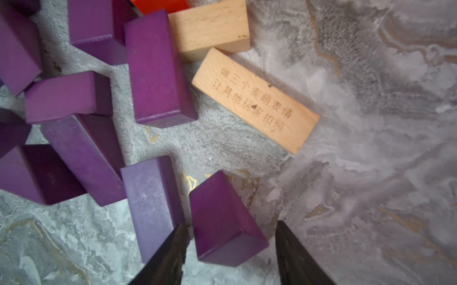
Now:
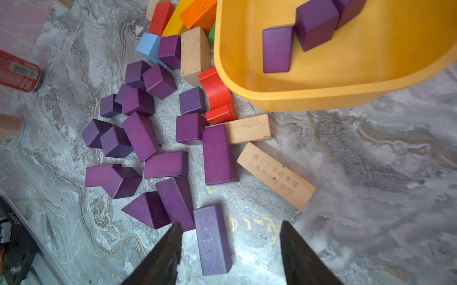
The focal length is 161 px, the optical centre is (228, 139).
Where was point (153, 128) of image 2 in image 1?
[41, 38]
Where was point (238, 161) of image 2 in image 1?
[194, 82]
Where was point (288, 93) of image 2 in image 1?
out of view
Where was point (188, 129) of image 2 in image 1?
[93, 17]
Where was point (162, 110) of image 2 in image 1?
[56, 4]
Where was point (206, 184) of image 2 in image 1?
[139, 122]
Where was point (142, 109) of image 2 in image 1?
out of view
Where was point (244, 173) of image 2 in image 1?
[205, 107]
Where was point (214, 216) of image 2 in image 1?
[157, 175]
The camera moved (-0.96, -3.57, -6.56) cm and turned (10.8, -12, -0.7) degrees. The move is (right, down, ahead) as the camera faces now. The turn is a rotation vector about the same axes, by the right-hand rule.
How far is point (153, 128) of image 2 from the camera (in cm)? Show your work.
Match in image 1: (41, 38)
Lens distortion: small, but non-square pixels can throw off triangulation
Estimated depth ≈ 24.0 cm
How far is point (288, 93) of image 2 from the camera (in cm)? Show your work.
Match in image 1: out of view, so can't triangulate
Estimated depth ≈ 11.4 cm
